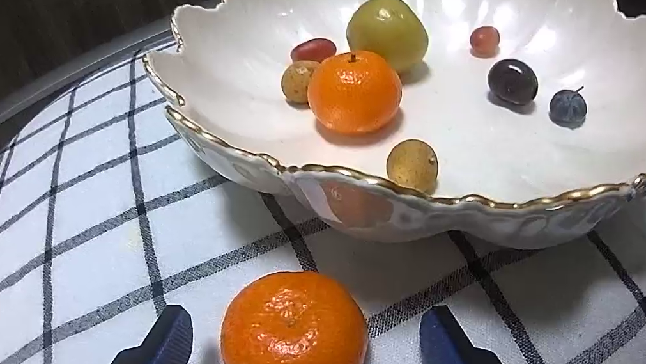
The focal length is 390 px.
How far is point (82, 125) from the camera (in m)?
0.26
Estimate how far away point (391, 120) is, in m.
0.20
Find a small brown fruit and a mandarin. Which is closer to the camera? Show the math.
Small brown fruit: pixel (410, 162), depth ≈ 15.2 cm
Mandarin: pixel (293, 332), depth ≈ 10.4 cm
Comparison: 10.4 < 15.2
Closer: mandarin
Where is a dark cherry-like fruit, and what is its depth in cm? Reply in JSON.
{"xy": [513, 80], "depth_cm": 17.9}
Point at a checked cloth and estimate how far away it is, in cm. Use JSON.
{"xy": [94, 222], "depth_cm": 18.9}
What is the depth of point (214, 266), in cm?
16.0
